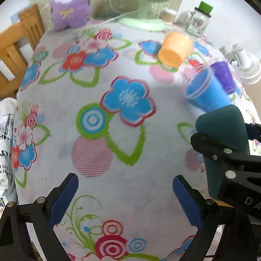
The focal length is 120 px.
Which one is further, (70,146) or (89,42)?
(89,42)

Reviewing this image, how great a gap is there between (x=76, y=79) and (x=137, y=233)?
0.895ft

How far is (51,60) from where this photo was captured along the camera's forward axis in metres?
0.209

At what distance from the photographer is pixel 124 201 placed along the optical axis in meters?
0.146

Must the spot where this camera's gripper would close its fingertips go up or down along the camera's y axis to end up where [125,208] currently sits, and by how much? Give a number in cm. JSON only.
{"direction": "down", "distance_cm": 6.0}

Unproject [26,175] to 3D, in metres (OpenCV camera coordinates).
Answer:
(-0.161, 0.066, 0.132)

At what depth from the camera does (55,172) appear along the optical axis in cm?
14.3

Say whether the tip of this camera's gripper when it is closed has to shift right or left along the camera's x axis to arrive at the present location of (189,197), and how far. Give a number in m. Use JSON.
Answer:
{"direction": "right", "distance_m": 0.052}

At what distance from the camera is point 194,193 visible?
0.075 meters

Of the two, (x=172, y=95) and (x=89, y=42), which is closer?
(x=172, y=95)

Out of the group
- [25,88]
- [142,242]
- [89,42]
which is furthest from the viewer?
[89,42]

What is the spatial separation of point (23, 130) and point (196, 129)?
256 millimetres

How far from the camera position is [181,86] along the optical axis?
0.739ft

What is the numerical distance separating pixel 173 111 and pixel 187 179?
0.373 feet

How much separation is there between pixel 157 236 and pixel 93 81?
0.276 m

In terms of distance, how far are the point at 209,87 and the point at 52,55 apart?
1.109 ft

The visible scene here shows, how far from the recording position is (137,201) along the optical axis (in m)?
0.148

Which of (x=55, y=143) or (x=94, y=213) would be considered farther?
(x=55, y=143)

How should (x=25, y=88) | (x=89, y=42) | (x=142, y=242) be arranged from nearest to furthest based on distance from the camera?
(x=142, y=242) < (x=25, y=88) < (x=89, y=42)

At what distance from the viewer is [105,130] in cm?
17.4

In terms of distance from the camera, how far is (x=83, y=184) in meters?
0.145

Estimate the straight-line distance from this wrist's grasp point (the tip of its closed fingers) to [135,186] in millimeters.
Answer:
44

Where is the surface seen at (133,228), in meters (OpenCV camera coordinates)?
(0.006, 0.137, 0.133)

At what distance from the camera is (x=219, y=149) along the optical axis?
82mm

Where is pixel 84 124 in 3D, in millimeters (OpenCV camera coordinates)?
(-68, -10, 172)

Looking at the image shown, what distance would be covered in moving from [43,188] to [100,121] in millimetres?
134

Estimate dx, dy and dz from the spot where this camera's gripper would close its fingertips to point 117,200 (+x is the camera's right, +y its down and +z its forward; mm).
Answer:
(-11, 49, 17)
